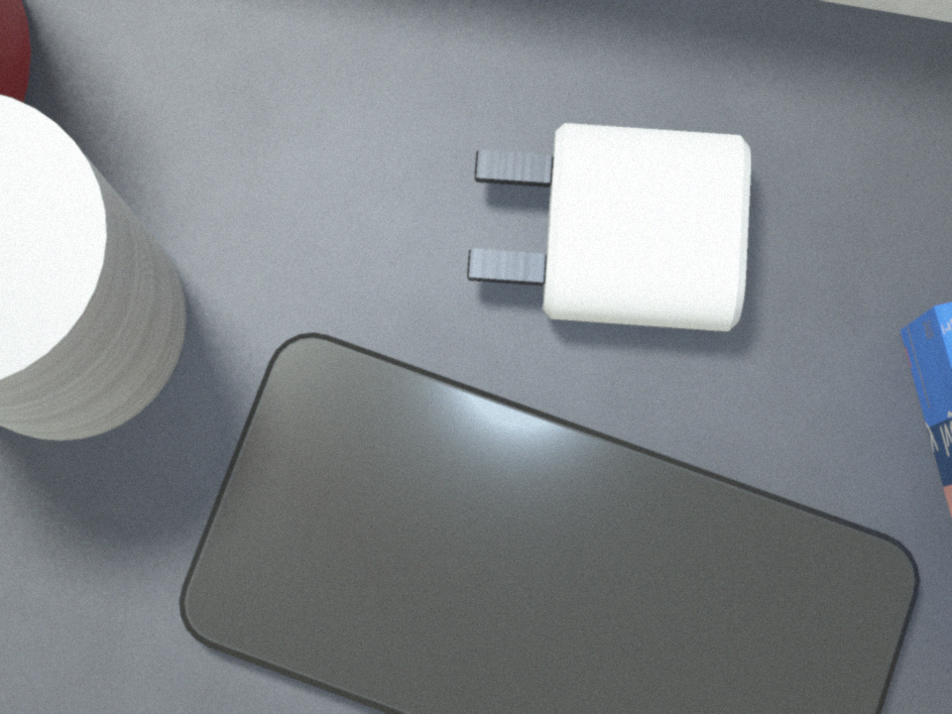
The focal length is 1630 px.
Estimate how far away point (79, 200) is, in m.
0.283
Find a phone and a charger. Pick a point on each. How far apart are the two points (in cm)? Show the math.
Phone: at (524, 560), depth: about 34.2 cm
Charger: at (632, 226), depth: about 34.1 cm
Offset in the image plane: about 7.4 cm
Depth offset = 34.2 - 34.1 = 0.1 cm
Distance = sqrt(offset in the image plane^2 + depth offset^2) = sqrt(7.4^2 + 0.1^2) = 7.4 cm
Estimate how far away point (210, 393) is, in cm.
35.7
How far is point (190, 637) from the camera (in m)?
0.348
